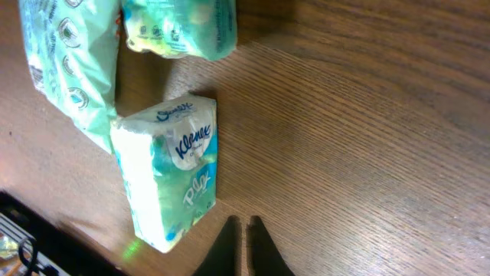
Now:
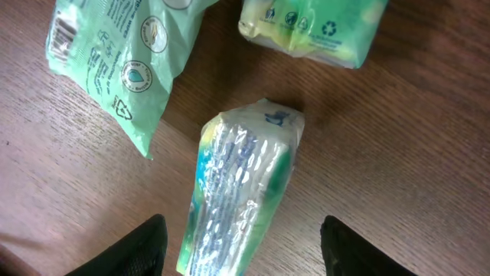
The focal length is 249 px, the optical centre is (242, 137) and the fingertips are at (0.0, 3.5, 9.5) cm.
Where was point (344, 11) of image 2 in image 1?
[176, 19]
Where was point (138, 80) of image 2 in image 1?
[78, 101]
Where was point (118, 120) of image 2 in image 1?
[82, 130]
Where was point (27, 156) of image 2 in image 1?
[64, 160]
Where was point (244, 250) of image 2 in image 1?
[162, 216]
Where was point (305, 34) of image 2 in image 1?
[166, 43]
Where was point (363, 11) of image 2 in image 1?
[189, 15]
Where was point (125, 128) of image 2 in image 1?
[87, 135]
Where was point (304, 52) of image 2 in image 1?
[176, 55]
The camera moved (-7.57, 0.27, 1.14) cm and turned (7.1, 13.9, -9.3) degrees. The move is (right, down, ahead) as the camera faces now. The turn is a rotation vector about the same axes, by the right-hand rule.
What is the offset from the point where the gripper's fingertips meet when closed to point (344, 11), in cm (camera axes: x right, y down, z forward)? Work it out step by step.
Same point in image 1: (176, 19)
Lens distortion: small
Without the rotation = (176, 19) rotated by (-7.1, -13.9, 9.3) degrees = (131, 32)
Parallax in x = 131 − 344 = -213 px
Pixels from centre = 131 − 242 = -111 px
Depth = (focal length × move right − pixels from centre × move ahead) / parallax = (249 × (-7.57) − (-111) × 1.14) / (-213) = (-1884.93 − (-126.54)) / (-213) = -1758.39 / (-213) = 8.3 cm
Right of the camera = (x − centre x) × depth / focal length = (344 − 242) × 8.3 / 249 = 3.4 cm
Down from the camera = (y − centre y) × depth / focal length = (11 − 137) × 8.3 / 249 = -4.2 cm
From the fingertips = (right, down, depth) − fingertips = (3.4, -4.2, 8.3) − (0.0, 3.5, 9.5) = (3.4, -7.7, -1.2) cm
Between the fingers? no
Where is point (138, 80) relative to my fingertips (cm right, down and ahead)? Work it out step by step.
Same point in image 1: (78, 101)
Lens distortion: small
Without the rotation = (78, 101) rotated by (-7.1, -13.9, 9.3) degrees = (-15, 91)
Parallax in x = -15 − 138 = -153 px
Pixels from centre = -15 − 242 = -257 px
Depth = (focal length × move right − pixels from centre × move ahead) / parallax = (249 × (-7.57) − (-257) × 1.14) / (-153) = (-1884.93 − (-292.98)) / (-153) = -1591.95 / (-153) = 10.4 cm
Right of the camera = (x − centre x) × depth / focal length = (138 − 242) × 10.4 / 249 = -4.3 cm
Down from the camera = (y − centre y) × depth / focal length = (80 − 137) × 10.4 / 249 = -2.4 cm
From the fingertips = (right, down, depth) − fingertips = (-4.3, -2.4, 10.4) − (0.0, 3.5, 9.5) = (-4.3, -5.9, 0.9) cm
Between the fingers? no
